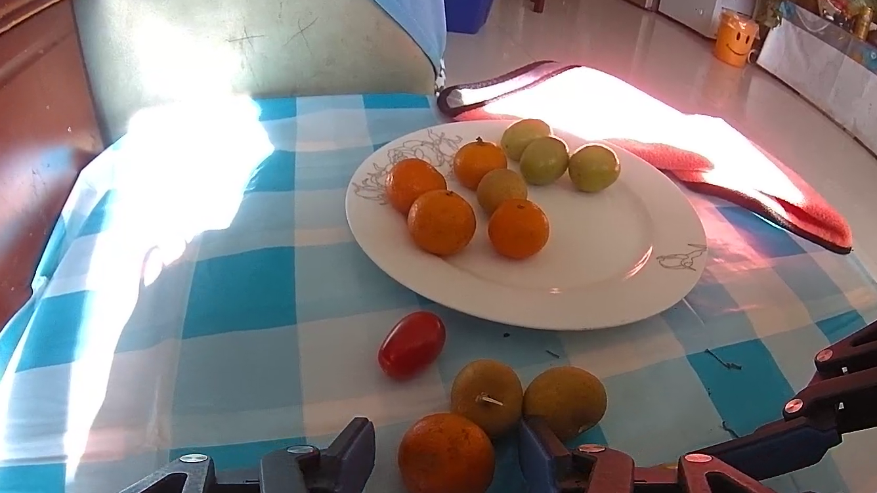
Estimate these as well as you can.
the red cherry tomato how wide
~20 mm
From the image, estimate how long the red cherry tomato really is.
~31 mm
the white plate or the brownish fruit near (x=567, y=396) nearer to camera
the brownish fruit
